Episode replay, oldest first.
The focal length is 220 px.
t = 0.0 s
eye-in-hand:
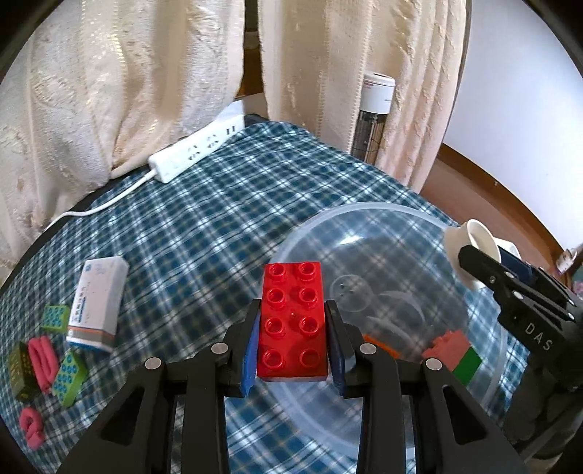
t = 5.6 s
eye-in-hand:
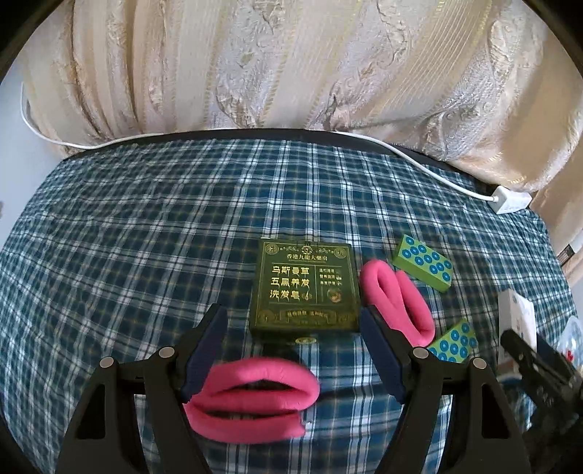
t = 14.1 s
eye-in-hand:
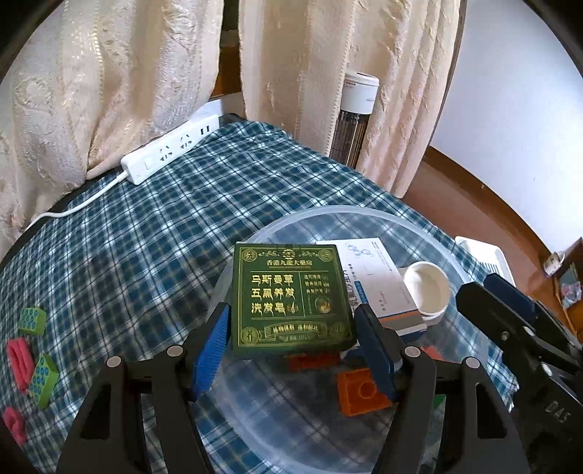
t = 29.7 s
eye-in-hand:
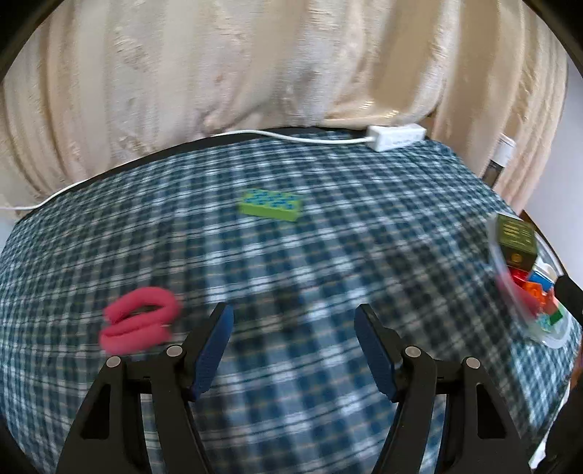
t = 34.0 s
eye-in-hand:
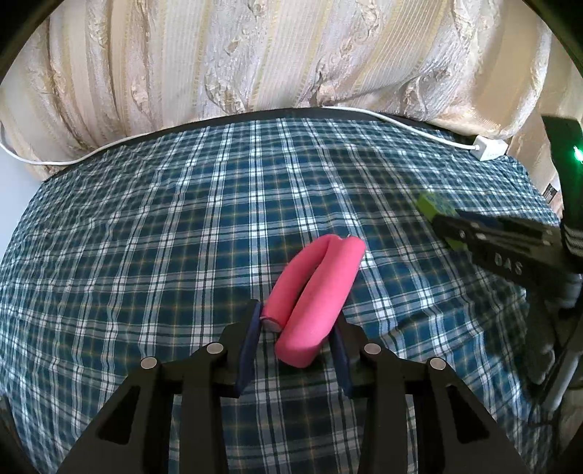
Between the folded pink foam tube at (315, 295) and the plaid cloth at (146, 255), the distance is 140 mm.
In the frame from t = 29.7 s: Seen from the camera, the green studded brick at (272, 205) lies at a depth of 232 mm.
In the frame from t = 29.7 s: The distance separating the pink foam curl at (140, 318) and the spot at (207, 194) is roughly 176 mm.
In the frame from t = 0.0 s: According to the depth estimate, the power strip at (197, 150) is 309 mm from the camera.
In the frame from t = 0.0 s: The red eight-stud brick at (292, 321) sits 101 mm from the camera.
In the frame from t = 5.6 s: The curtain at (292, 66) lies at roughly 236 mm from the camera.
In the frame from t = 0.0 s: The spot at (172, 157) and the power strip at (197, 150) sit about 46 mm from each other.
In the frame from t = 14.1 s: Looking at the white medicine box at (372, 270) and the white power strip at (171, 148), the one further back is the white power strip.
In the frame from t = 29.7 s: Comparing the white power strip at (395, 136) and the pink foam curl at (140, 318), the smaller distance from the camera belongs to the pink foam curl.
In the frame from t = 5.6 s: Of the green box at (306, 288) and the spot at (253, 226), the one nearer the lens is the green box at (306, 288).
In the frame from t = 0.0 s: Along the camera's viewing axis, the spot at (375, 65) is 522 mm out.
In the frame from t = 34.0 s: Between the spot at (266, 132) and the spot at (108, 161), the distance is 260 mm.
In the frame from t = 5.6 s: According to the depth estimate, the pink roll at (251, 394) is 107 mm from the camera.
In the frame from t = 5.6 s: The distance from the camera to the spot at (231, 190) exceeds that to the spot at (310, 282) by 94 mm.
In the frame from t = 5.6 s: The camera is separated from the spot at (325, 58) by 221 mm.
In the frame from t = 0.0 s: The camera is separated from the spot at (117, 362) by 137 mm.
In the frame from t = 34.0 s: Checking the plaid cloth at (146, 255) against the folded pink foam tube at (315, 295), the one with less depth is the folded pink foam tube.
